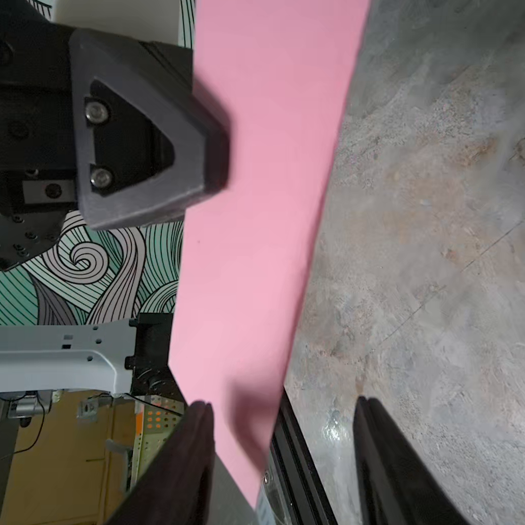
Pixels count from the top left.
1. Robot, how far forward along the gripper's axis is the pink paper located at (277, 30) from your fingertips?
0.017 metres.
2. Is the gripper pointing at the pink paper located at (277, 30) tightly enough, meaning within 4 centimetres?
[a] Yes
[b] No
b
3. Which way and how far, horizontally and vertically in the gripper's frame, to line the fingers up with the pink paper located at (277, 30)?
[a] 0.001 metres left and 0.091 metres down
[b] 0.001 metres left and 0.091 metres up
b
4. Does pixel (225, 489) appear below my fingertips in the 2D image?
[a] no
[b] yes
b
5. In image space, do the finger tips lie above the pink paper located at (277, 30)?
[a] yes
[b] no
b
